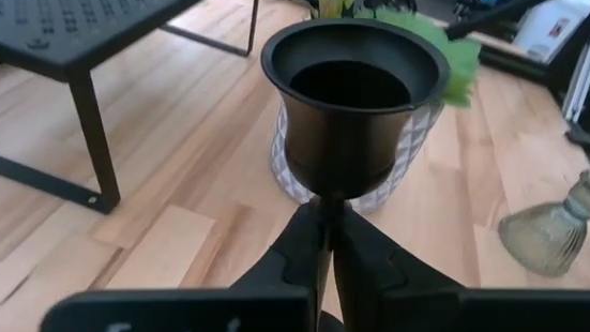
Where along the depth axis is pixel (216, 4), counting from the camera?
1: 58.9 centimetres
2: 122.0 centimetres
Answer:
1
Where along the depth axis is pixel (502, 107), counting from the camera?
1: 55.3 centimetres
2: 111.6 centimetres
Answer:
1
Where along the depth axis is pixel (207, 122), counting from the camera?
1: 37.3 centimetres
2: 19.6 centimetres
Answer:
1
